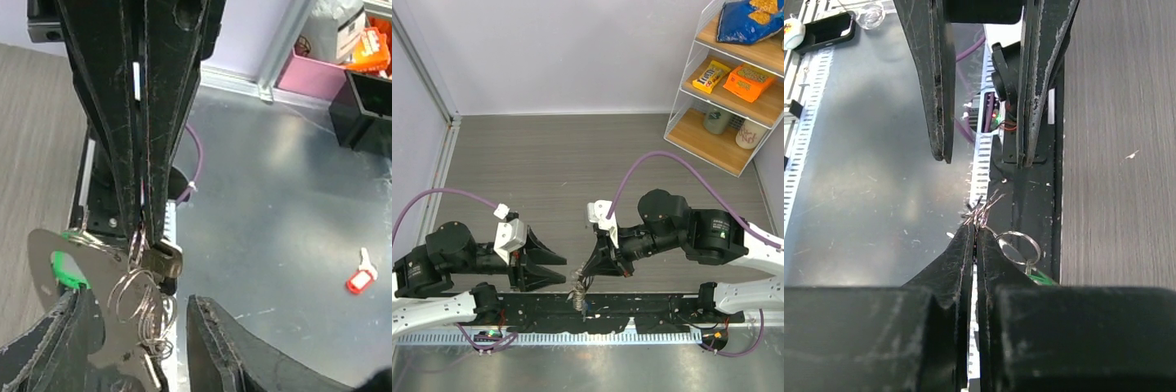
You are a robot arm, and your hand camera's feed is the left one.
### how far till the fingertips are even with the keys @ (133, 318)
0.9 centimetres

### Is the closest approach of the TCP's axis to the keys @ (133, 318) within 5 centimetres?
(A) No
(B) Yes
(B) Yes

